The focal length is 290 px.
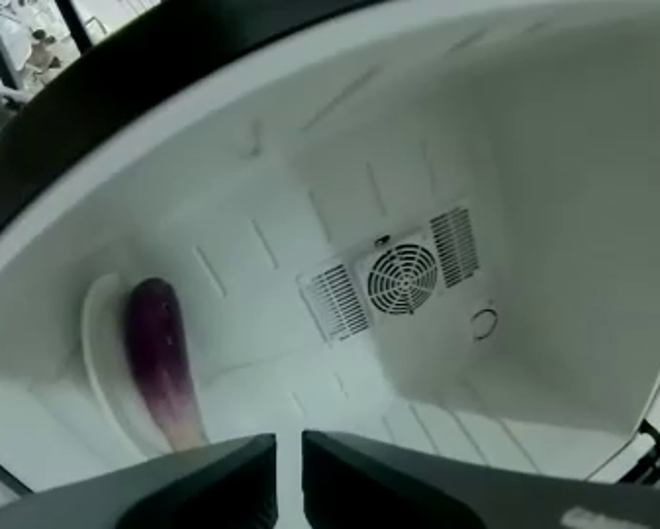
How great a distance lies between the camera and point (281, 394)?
0.34 meters

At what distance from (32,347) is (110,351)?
2.61 inches

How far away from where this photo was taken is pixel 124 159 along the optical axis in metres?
0.06

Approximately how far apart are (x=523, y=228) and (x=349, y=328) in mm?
220

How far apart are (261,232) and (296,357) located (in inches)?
5.89

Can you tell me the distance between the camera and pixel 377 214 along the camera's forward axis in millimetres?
291

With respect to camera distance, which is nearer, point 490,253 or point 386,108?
point 386,108

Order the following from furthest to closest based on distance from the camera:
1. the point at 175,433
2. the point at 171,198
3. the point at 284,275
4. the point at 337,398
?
the point at 337,398 > the point at 284,275 > the point at 171,198 > the point at 175,433

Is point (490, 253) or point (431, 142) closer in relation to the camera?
point (431, 142)

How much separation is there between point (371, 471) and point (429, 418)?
33.3 cm

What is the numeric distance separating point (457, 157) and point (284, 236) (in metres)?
0.19

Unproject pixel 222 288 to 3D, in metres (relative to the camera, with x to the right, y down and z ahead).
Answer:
(-0.105, 0.023, 0.276)

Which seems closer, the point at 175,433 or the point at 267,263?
the point at 175,433

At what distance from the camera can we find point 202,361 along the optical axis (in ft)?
0.96

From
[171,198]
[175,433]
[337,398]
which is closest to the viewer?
[175,433]

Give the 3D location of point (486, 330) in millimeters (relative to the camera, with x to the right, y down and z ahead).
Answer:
(214, 85, 383)

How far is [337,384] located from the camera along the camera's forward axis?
1.156 ft

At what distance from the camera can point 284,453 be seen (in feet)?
1.14

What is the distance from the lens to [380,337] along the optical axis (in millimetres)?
344

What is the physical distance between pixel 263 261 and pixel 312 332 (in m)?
0.10

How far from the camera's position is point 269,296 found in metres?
0.29

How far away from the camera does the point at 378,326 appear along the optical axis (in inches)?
13.29

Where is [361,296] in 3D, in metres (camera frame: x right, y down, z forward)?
(0.034, 0.034, 0.318)
